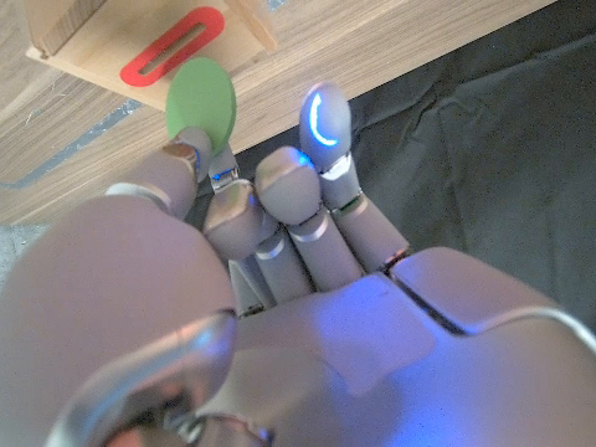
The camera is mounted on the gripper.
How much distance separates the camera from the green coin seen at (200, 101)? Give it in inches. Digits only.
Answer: 4.7
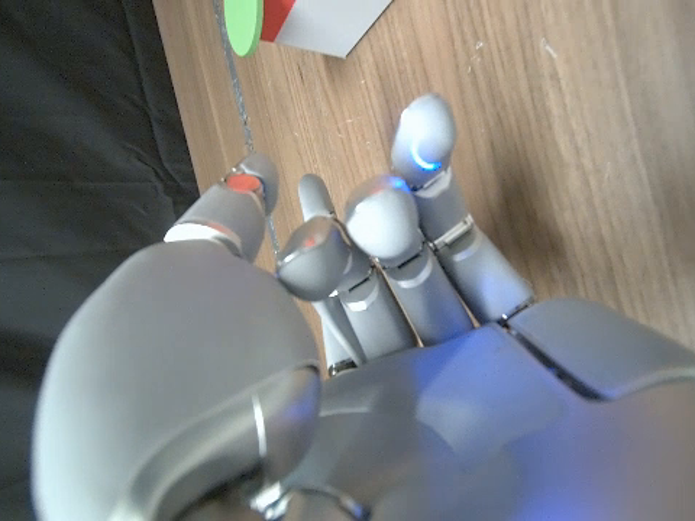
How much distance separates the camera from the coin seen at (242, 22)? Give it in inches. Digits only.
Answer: 7.3
